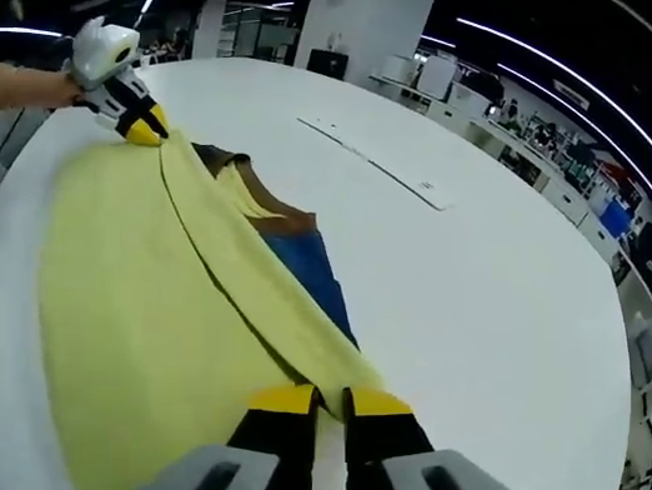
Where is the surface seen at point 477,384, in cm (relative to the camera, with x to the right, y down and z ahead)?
(10.5, 9.4, 14.1)

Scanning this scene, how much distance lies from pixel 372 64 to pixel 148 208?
2899 mm

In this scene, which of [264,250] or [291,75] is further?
[291,75]

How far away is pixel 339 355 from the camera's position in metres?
0.124

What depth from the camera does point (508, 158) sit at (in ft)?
11.798

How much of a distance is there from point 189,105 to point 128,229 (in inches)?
15.32

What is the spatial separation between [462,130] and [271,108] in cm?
190.0

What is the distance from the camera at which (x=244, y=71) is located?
82.5 cm

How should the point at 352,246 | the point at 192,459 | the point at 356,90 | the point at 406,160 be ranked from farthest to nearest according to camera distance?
1. the point at 356,90
2. the point at 406,160
3. the point at 352,246
4. the point at 192,459

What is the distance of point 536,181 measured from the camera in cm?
326.8

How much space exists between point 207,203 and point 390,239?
0.519 feet

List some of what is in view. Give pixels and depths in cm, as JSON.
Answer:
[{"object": "thin white strip", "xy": [377, 163], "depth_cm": 35.4}, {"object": "round white table", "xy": [475, 305], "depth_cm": 19.6}, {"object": "yellow garment", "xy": [125, 318], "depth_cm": 11.3}]

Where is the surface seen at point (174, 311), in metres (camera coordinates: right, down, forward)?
(-0.084, 0.036, 0.125)

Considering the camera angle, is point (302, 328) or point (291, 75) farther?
point (291, 75)

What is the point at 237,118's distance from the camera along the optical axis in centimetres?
38.9

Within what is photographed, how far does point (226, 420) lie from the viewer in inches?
3.74

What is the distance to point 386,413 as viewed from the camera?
78 millimetres

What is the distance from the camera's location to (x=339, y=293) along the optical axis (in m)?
0.169
